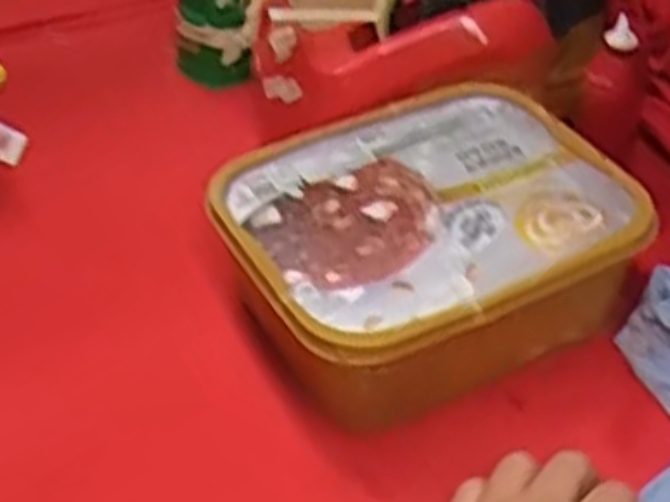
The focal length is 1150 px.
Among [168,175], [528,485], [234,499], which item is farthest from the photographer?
[168,175]

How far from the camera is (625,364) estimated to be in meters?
0.586

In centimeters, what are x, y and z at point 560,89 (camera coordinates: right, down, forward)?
(13.9, -10.0, 71.3)

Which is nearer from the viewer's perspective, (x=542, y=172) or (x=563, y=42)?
(x=542, y=172)

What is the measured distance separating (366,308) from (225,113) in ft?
0.738

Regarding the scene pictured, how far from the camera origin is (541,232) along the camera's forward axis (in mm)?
566

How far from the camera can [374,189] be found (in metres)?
0.594

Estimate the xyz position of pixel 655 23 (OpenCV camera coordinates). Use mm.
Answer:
(190, -135, 683)

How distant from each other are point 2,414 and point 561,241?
0.969 feet

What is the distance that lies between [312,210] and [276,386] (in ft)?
0.303

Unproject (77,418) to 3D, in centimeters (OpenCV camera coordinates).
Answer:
(-13.1, 8.5, 57.8)

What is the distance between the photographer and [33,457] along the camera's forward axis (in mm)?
568

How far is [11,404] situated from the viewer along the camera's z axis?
58.3 centimetres

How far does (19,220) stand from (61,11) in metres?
0.275

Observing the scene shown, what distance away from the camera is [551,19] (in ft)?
2.422

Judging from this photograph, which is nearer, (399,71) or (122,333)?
(122,333)

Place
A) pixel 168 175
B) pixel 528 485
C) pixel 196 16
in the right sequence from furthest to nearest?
pixel 196 16
pixel 168 175
pixel 528 485

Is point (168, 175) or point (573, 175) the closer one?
point (573, 175)

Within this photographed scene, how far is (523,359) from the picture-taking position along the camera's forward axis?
1.919 feet

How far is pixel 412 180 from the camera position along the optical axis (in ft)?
1.959

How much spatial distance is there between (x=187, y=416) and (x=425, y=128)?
0.205 meters

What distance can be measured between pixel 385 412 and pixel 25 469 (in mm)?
181

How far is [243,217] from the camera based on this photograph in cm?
58.1
